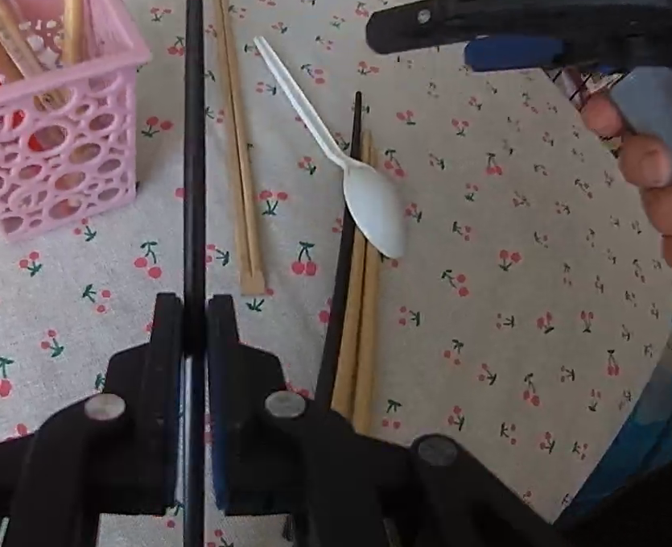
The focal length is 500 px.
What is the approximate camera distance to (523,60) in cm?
22.8

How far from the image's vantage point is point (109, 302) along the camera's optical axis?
0.657ft

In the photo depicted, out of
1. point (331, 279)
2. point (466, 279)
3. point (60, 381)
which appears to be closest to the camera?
point (60, 381)

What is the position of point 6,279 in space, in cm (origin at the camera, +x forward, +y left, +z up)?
(18.5, 14.3, -0.7)

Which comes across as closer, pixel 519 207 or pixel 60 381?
pixel 60 381

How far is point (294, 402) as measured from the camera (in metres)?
0.085

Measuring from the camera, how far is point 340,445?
7.7 cm

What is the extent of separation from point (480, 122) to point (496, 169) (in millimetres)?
39

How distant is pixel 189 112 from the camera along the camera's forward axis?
13.6 cm

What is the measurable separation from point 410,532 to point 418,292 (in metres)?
0.191

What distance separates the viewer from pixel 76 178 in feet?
0.592

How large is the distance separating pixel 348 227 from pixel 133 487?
0.200m

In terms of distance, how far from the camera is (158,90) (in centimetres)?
24.9

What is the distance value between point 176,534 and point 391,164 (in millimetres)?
222

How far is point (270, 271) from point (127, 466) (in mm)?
167

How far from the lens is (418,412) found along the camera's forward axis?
0.760 feet

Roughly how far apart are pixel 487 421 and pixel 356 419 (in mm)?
75

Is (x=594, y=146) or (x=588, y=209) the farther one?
(x=594, y=146)

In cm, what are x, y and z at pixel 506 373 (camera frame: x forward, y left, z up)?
(25.5, -9.5, -5.6)

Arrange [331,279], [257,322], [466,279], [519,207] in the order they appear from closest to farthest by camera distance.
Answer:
[257,322], [331,279], [466,279], [519,207]

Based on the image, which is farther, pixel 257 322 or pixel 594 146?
pixel 594 146

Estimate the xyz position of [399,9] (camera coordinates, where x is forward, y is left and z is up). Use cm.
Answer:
(17.9, -3.1, 10.3)

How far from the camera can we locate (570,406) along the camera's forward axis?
0.867 feet
